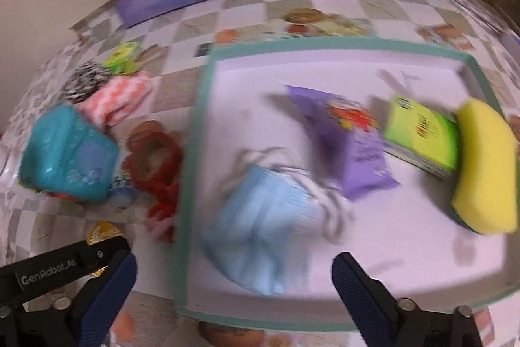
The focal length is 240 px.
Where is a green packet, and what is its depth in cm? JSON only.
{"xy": [421, 136], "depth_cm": 13.3}
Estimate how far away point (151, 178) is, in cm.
20.2
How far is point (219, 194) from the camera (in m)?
0.192
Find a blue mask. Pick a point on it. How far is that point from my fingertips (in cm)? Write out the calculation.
Where the fingertips would meet: at (233, 248), depth ≈ 12.9 cm
Blue mask: at (248, 241), depth ≈ 15.0 cm
Forward = object depth − fingertip depth = 15.0 − 12.9 = 2.1 cm
Right of the fingertips ≈ 0.9 cm
Down from the fingertips ≈ 0.1 cm
Straight-line distance = √(forward² + right² + down²) = √(2.1² + 0.9² + 0.1²) = 2.3 cm
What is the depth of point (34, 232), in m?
0.263
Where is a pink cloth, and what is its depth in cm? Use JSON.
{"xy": [121, 93], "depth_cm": 22.4}
